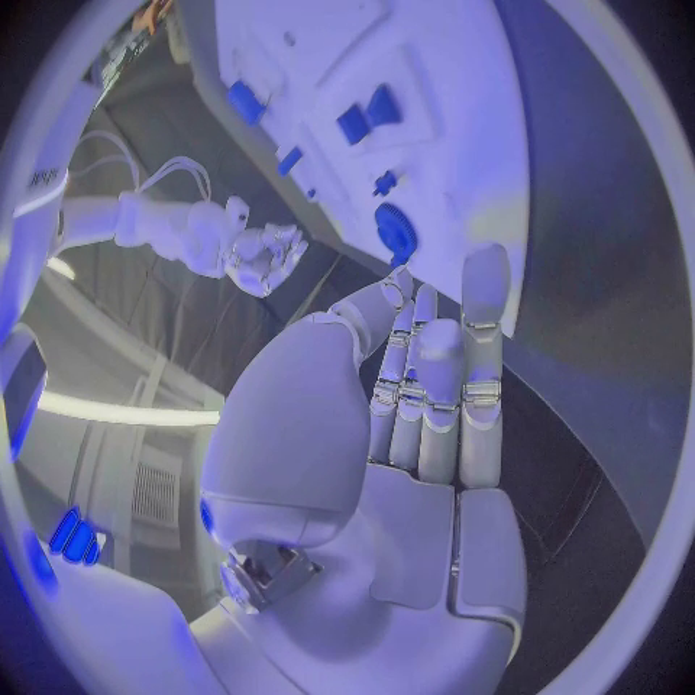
(1) What's the depth to the spot at pixel (259, 196)? Answer in cm. Round it. Digits only.
Solution: 98
(2) Give a pixel on a knob, and its distance along the optical axis in cm.
Solution: (394, 233), 19cm
(3) The spot at pixel (382, 177) vs the spot at pixel (394, 196), which is nearer the lens?
Solution: spot at pixel (382, 177)
